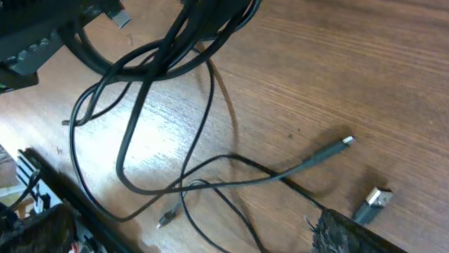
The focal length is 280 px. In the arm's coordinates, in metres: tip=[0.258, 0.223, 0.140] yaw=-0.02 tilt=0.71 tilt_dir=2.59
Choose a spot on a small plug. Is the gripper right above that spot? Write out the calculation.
Small plug: pixel (169, 215)
Spot straight below the gripper: (315, 149)
Error right in the picture ≈ -0.151 m
Error up in the picture ≈ -0.094 m
Picture right, in the arm's axes = (cos(yaw), sin(yaw)) = (cos(-0.02), sin(-0.02)) = (1.000, -0.020)
Picture up, in the arm's axes = (-sin(yaw), cos(yaw)) = (0.020, 1.000)
Move = error right * picture right + error up * picture up = -0.151 * (1.000, -0.020) + (-0.094) * (0.020, 1.000) = (-0.153, -0.091) m
Target = tip + move = (0.258, 0.223) + (-0.153, -0.091) = (0.105, 0.132) m
Distance to move = sqrt((-0.153)^2 + (-0.091)^2) = 0.178 m
Lined up (within 0.02 m)? 0.178 >= 0.02, so no
